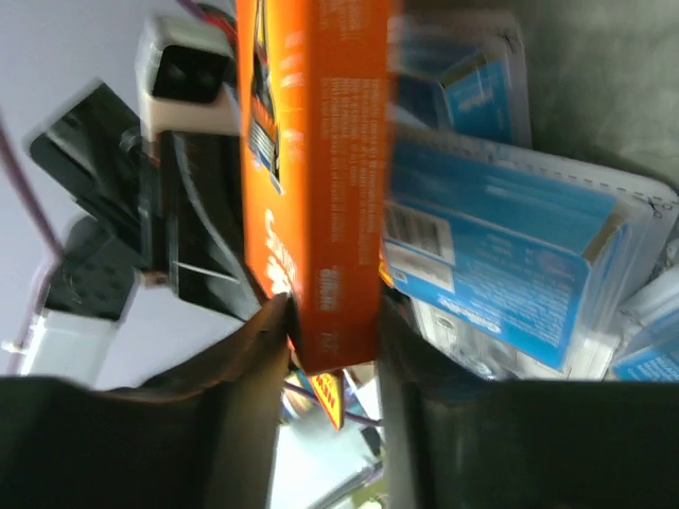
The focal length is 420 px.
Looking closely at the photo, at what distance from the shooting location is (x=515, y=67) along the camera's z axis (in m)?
0.13

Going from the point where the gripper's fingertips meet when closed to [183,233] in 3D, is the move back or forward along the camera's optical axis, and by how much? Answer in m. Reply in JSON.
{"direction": "forward", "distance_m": 0.088}

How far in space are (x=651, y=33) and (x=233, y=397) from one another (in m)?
0.12

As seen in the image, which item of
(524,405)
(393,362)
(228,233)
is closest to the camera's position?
(524,405)

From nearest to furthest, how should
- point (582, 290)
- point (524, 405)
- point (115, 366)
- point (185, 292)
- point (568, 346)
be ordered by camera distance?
point (524, 405) < point (582, 290) < point (568, 346) < point (185, 292) < point (115, 366)

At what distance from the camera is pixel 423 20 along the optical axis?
0.516 ft

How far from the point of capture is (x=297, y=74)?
10.2cm

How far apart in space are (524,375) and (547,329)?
10.4cm

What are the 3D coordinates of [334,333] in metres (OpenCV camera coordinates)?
(-0.004, 0.023, 0.121)

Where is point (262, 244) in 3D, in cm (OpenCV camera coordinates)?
(-3.4, -0.3, 16.8)

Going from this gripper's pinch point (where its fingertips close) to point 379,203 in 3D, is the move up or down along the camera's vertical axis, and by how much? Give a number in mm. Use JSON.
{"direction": "up", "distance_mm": 32}

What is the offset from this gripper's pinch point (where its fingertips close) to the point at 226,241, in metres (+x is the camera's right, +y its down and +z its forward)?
(-0.059, -0.024, 0.072)

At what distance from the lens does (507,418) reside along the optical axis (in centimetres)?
3.5

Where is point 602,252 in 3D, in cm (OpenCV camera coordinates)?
(6.8, 0.0, 11.1)

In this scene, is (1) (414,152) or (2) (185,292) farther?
(2) (185,292)

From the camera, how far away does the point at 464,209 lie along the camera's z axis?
0.433 feet

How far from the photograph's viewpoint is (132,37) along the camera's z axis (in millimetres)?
472

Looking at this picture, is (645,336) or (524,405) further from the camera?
(645,336)

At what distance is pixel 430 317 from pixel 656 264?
14.6 centimetres

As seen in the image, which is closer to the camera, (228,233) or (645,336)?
(645,336)

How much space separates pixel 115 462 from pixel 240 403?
3.7 cm

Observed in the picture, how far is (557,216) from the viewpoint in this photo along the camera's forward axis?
0.12m

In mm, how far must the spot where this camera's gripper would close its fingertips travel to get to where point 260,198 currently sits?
50

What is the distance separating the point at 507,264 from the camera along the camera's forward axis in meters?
0.13

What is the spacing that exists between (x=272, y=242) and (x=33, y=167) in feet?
1.65

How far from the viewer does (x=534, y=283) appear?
0.429ft

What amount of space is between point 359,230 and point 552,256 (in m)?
0.06
